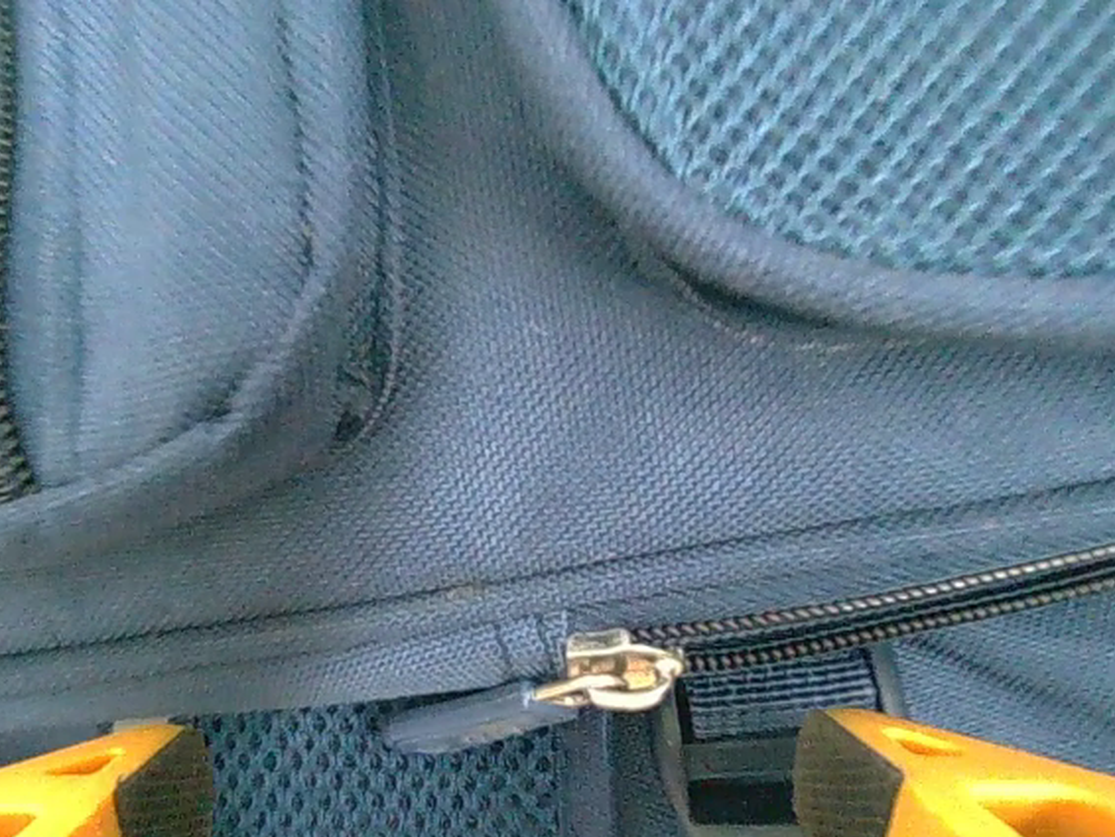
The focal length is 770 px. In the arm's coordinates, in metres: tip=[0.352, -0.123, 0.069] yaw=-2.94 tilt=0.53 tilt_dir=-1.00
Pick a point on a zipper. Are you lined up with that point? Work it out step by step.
Zipper: pixel (621, 670)
Spot straight below the gripper: (498, 743)
Gap right in the image: about 0.016 m
Gap up in the image: about 0.011 m
Image right, in the arm's axes = (cos(yaw), sin(yaw)) = (cos(-2.94), sin(-2.94)) = (-0.980, -0.200)
Image up, in the arm's axes = (-sin(yaw), cos(yaw)) = (0.200, -0.980)
Move = gap right * image right + gap up * image up = 0.016 * (-0.980, -0.200) + 0.011 * (0.200, -0.980) = (-0.013, -0.014) m
Target = tip + move = (0.352, -0.123) + (-0.013, -0.014) = (0.339, -0.137) m
Distance to move = sqrt((-0.013)^2 + (-0.014)^2) = 0.019 m
Lined up (within 0.02 m)? 0.019 < 0.02, so yes
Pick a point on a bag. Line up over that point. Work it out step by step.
Bag: pixel (686, 323)
Spot straight below the gripper: (498, 743)
Gap right in the image: about 0.022 m
Gap up in the image: about 0.048 m
Image right, in the arm's axes = (cos(yaw), sin(yaw)) = (cos(-2.94), sin(-2.94)) = (-0.980, -0.200)
Image up, in the arm's axes = (-sin(yaw), cos(yaw)) = (0.200, -0.980)
Move = gap right * image right + gap up * image up = 0.022 * (-0.980, -0.200) + 0.048 * (0.200, -0.980) = (-0.012, -0.051) m
Target = tip + move = (0.352, -0.123) + (-0.012, -0.051) = (0.340, -0.174) m
Distance to move = sqrt((-0.012)^2 + (-0.051)^2) = 0.052 m
Lined up already (within 0.02 m)? 0.052 >= 0.02, so no
